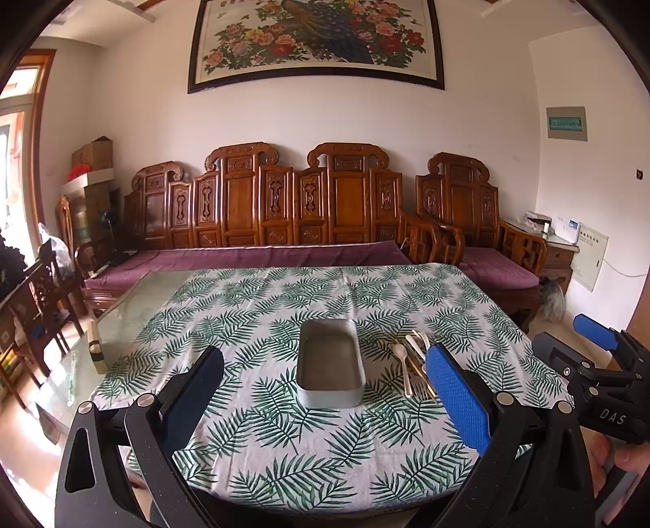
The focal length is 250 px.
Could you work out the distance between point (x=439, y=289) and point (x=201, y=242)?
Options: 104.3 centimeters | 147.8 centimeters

147.8 centimeters

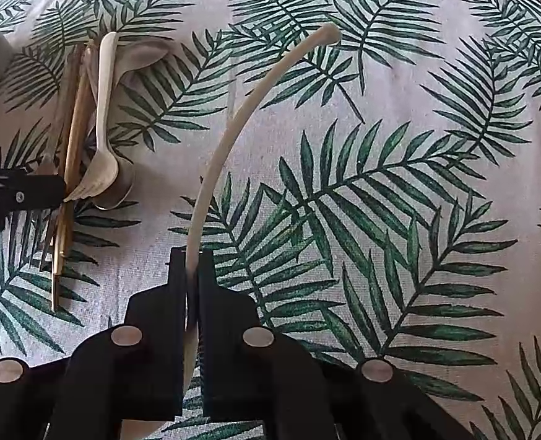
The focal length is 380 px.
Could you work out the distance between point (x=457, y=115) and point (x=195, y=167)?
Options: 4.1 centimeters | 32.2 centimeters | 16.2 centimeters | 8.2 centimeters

16.2 centimeters

